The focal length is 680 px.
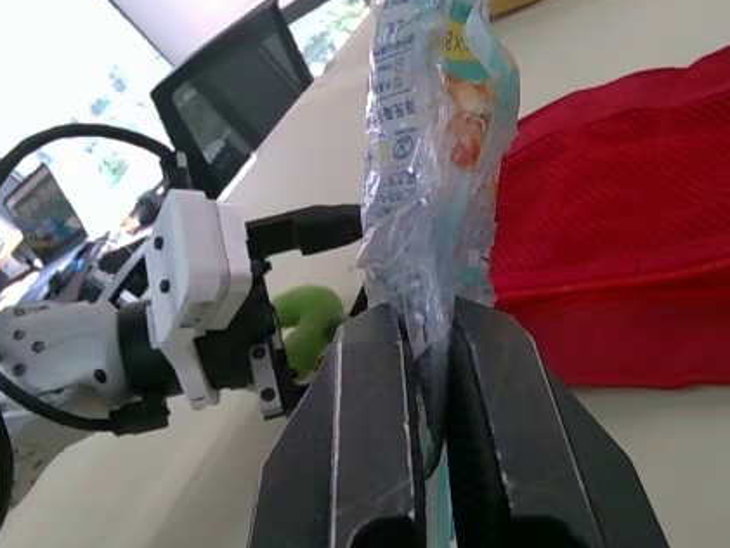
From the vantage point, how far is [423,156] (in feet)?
0.321

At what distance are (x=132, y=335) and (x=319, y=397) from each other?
0.253 m

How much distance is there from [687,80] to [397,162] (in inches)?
10.40

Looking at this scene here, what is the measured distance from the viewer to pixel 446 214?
0.316 feet

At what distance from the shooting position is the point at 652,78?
0.325 m

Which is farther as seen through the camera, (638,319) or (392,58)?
(638,319)

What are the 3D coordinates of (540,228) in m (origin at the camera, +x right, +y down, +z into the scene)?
(0.079, -0.021, 0.309)

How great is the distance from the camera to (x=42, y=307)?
1.020 feet

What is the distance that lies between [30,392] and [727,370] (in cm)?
26.9

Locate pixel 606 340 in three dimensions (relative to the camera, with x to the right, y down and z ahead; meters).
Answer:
(0.087, 0.024, 0.248)

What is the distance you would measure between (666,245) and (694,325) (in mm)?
37

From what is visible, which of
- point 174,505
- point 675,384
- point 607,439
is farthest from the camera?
point 174,505

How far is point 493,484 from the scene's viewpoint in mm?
63

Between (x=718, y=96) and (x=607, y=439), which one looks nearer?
(x=607, y=439)

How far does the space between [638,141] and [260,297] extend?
0.180 meters

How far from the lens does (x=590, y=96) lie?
0.345m

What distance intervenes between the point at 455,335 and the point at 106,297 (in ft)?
0.920

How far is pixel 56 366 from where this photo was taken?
29.6 cm

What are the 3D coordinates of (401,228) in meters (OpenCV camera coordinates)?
(0.005, -0.007, 0.097)

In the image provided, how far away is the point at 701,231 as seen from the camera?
0.244 meters

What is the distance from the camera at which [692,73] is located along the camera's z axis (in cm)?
31.2

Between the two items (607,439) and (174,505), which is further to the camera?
(174,505)

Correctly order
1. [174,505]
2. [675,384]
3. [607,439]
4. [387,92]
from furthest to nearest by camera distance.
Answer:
[174,505] > [675,384] > [387,92] > [607,439]
